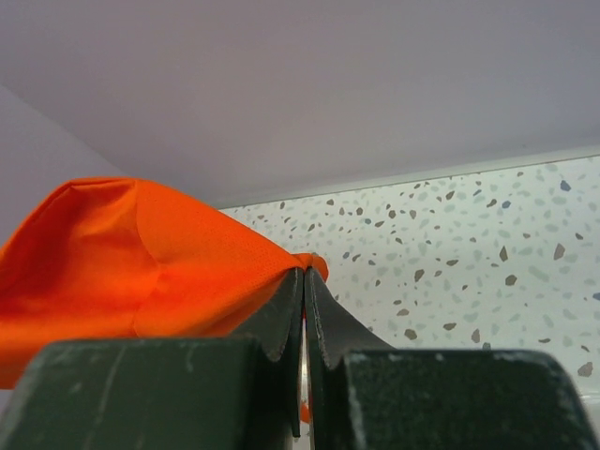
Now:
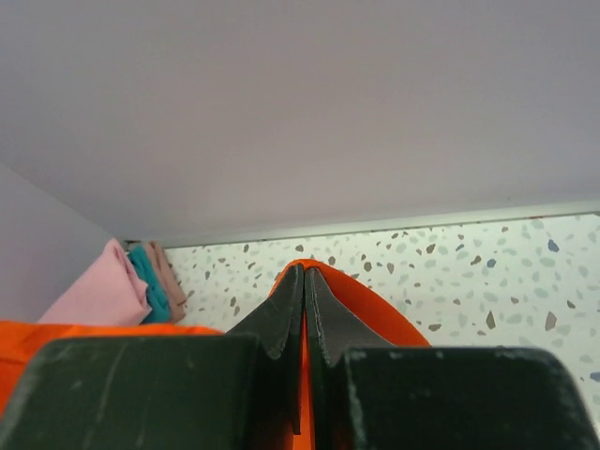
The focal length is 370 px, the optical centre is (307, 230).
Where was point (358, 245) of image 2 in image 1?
[383, 196]
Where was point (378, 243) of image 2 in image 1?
[401, 193]
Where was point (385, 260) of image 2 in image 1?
[408, 207]
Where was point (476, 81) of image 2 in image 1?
[483, 29]
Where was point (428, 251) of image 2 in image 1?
[448, 198]
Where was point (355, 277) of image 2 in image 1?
[380, 224]
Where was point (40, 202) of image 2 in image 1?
[103, 170]
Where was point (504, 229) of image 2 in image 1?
[520, 174]
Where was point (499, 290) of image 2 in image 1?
[512, 227]
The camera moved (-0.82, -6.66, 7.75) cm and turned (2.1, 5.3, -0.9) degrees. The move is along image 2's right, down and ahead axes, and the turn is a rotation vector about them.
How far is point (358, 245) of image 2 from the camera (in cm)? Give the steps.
Match in image 1: (383, 196)
Lens distortion: small
With the camera's turn undone = (383, 196) rotated by (-2.1, -5.3, 0.9) degrees = (348, 211)
Shift in y = 211 - 245 = -34 px
Pixels from centre = 211 - 230 = -19 px
Depth = (focal length · move down - pixels from centre · move ahead) / shift = (370 · (-6.66) - (-19) · 7.75) / (-34) = (-2464.2 - (-147.25)) / (-34) = -2316.95 / (-34) = 68.1 cm
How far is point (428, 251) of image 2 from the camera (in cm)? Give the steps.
Match in image 1: (448, 198)
Lens distortion: small
With the camera's turn undone = (448, 198) rotated by (-2.1, -5.3, 0.9) degrees = (410, 214)
Shift in y = 214 - 251 = -37 px
Pixels from centre = 214 - 230 = -16 px
Depth = (focal length · move down - pixels from centre · move ahead) / shift = (370 · (-6.66) - (-16) · 7.75) / (-37) = (-2464.2 - (-124)) / (-37) = -2340.2 / (-37) = 63.2 cm
